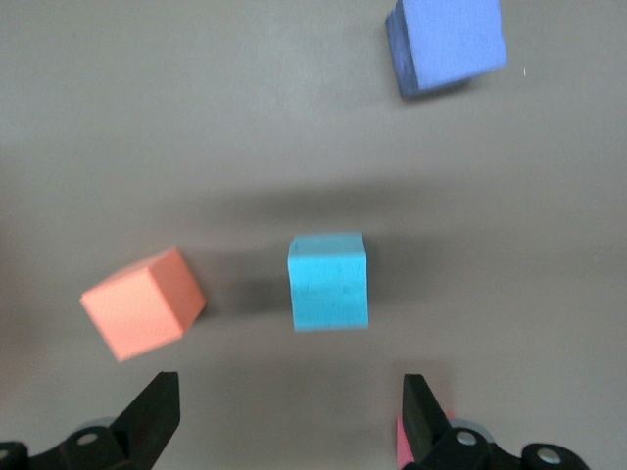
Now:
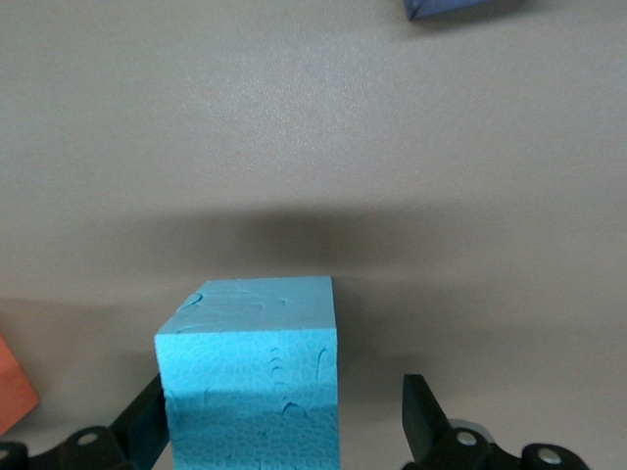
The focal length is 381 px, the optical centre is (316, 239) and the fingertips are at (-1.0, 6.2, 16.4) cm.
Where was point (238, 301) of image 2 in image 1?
[316, 244]
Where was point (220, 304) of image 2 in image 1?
[310, 245]
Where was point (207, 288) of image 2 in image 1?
[299, 239]
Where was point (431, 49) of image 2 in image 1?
[414, 111]
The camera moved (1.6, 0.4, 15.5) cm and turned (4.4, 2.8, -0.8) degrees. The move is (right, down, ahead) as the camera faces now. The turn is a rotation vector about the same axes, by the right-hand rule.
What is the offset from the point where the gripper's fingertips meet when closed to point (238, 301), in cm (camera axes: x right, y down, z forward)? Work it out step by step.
Same point in image 1: (316, 244)
Lens distortion: small
Corrected for the turn = (316, 244) rotated by (-4.4, -2.8, 0.8) degrees = (297, 273)
Shift in x = 297 − 238 = 59 px
Pixels from centre = 297 − 316 = -19 px
Depth = (focal length × move right − pixels from centre × move ahead) ÷ shift = (381 × 1.6 − (-19) × 15.5) ÷ 59 = (609.6 − (-294.5)) ÷ 59 = 904.1 ÷ 59 = 15.3 cm
Right of the camera = (x − centre x) × depth ÷ focal length = (238 − 316) × 15.3 ÷ 381 = -3.1 cm
Down from the camera = (y − centre y) × depth ÷ focal length = (301 − 239) × 15.3 ÷ 381 = 2.5 cm
Offset = (right, down, depth) − fingertips = (-3.1, 2.5, 15.3) − (-1.0, 6.2, 16.4) = (-2.1, -3.7, -1.1) cm
Between the fingers? no
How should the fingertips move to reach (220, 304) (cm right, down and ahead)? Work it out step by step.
Same point in image 1: (310, 245)
Lens distortion: small
Corrected for the turn = (310, 245) rotated by (-4.4, -2.8, 0.8) degrees = (291, 274)
Shift in x = 291 − 220 = 71 px
Pixels from centre = 291 − 316 = -25 px
Depth = (focal length × move right − pixels from centre × move ahead) ÷ shift = (381 × 1.6 − (-25) × 15.5) ÷ 71 = (609.6 − (-387.5)) ÷ 71 = 997.1 ÷ 71 = 14.0 cm
Right of the camera = (x − centre x) × depth ÷ focal length = (220 − 316) × 14.0 ÷ 381 = -3.5 cm
Down from the camera = (y − centre y) × depth ÷ focal length = (304 − 239) × 14.0 ÷ 381 = 2.4 cm
Offset = (right, down, depth) − fingertips = (-3.5, 2.4, 14.0) − (-1.0, 6.2, 16.4) = (-2.5, -3.8, -2.4) cm
Between the fingers? no
